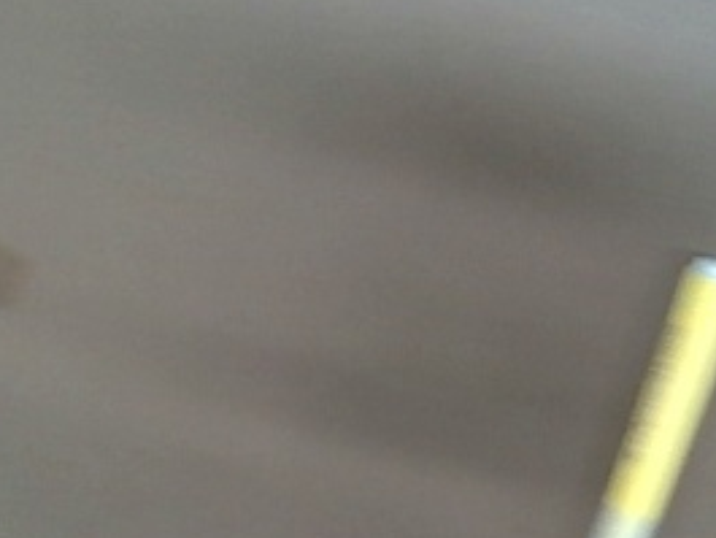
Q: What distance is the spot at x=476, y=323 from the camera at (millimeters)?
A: 374
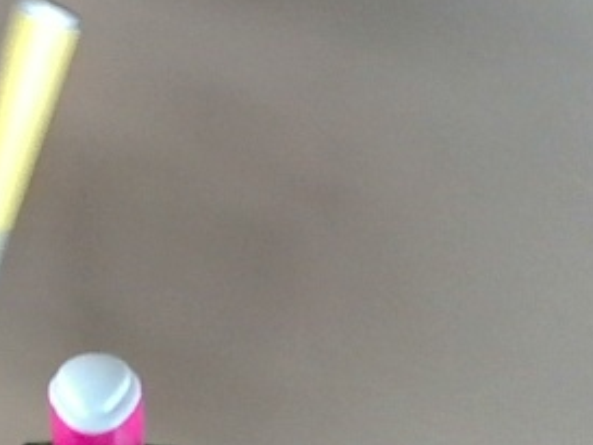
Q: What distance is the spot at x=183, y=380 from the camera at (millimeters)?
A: 382
